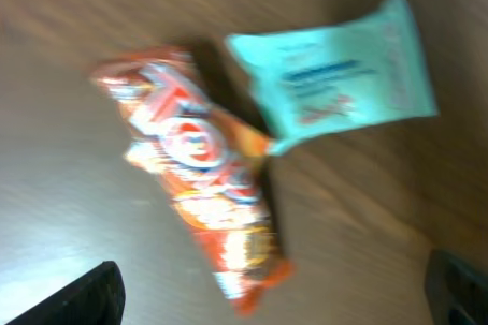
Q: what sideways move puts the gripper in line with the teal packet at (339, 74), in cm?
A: 4.6 right
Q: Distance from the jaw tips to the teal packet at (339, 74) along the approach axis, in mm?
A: 156
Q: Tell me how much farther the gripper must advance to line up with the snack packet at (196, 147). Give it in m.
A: 0.104
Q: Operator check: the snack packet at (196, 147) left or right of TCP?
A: left
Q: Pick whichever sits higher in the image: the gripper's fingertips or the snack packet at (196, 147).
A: the snack packet at (196, 147)
